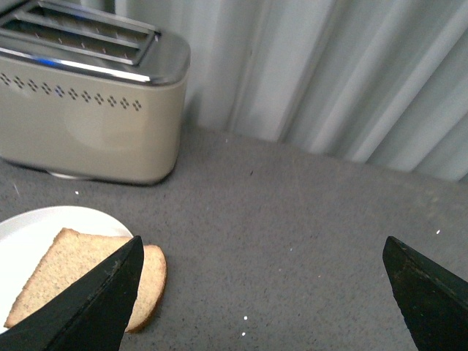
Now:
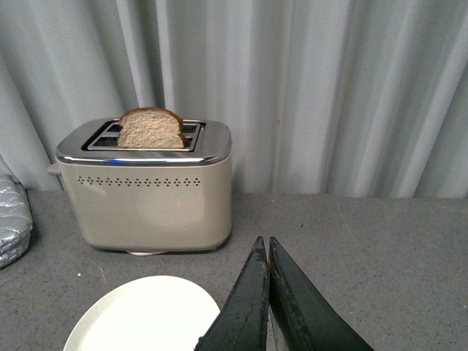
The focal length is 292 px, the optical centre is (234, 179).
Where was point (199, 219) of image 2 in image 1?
[137, 150]
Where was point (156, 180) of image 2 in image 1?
[85, 94]
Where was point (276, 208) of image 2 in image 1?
[228, 149]
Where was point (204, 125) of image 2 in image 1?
[159, 36]
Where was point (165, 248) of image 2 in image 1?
[93, 175]
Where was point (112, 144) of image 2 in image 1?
[32, 32]
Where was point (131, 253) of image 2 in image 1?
[52, 174]
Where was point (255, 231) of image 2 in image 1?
[201, 171]
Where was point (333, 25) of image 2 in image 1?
out of view
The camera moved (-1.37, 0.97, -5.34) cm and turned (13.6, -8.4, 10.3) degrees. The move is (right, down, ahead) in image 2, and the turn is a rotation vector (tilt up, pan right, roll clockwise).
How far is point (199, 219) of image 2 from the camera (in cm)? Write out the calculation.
In image 1: (137, 150)
Lens distortion: small
Corrected for the turn = (137, 150) rotated by (-13.6, 8.4, -10.3) degrees = (184, 233)
Disparity in x = 184 - 199 = -15 px
Pixels from centre = 184 - 234 = -50 px
Depth = (focal length · move right - pixels from centre · move ahead) / disparity = (292 · (-1.37) - (-50) · (-5.34)) / (-15) = (-400.04 - 267) / (-15) = -667.04 / (-15) = 44.5 cm
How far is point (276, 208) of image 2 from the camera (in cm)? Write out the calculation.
In image 1: (228, 149)
Lens distortion: small
Corrected for the turn = (228, 149) rotated by (-13.6, 8.4, -10.3) degrees = (272, 216)
Disparity in y = 216 - 208 = 8 px, too small to triangulate
Estimated depth ≈ 59.9 cm
